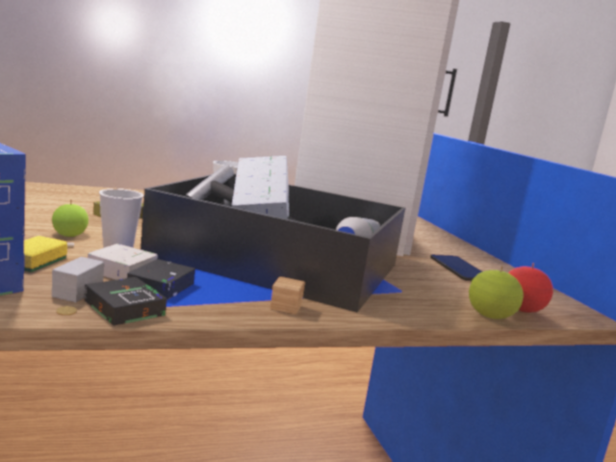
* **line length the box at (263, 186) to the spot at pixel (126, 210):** 24.1 centimetres
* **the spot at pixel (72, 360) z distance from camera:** 202.8 centimetres
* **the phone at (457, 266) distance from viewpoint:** 119.4 centimetres
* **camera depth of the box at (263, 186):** 102.9 centimetres
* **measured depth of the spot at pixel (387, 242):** 101.4 centimetres
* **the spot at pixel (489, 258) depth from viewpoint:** 132.5 centimetres
